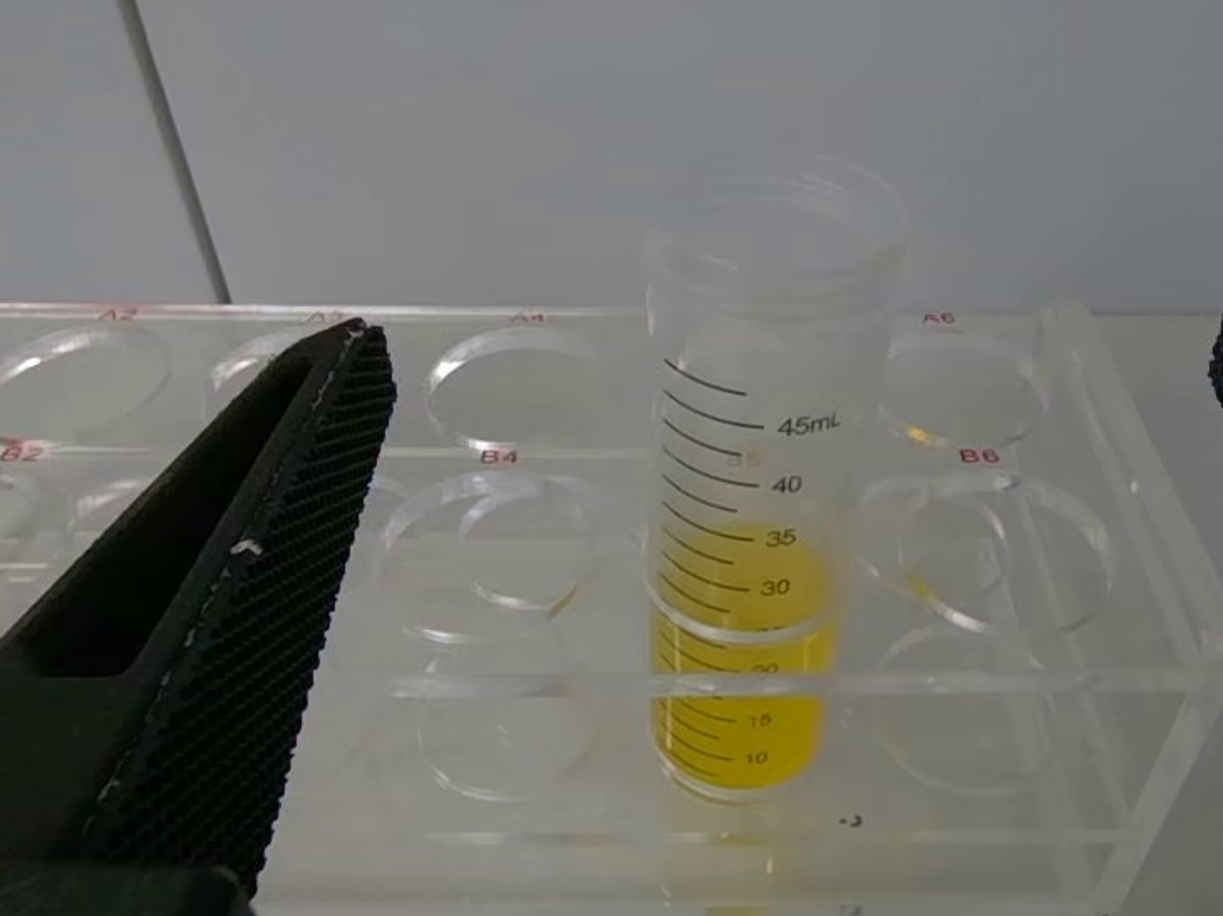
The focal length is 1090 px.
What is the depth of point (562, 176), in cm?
29.1
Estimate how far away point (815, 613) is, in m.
0.146
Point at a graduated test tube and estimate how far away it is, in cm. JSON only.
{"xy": [773, 243], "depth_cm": 30.6}
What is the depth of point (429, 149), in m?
0.285
